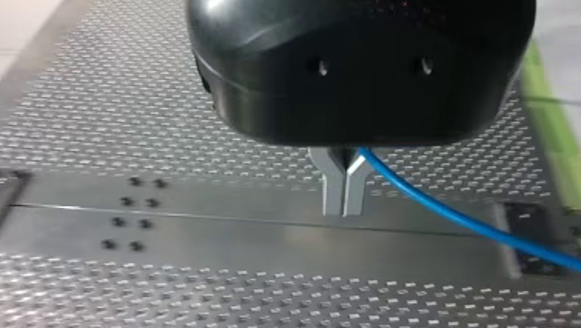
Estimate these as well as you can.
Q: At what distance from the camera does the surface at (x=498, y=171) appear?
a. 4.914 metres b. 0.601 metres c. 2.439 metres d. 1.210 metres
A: b
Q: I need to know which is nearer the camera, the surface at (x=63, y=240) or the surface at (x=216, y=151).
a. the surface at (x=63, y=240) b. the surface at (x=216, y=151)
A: a
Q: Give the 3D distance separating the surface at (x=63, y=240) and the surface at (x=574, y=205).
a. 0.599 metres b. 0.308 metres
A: a
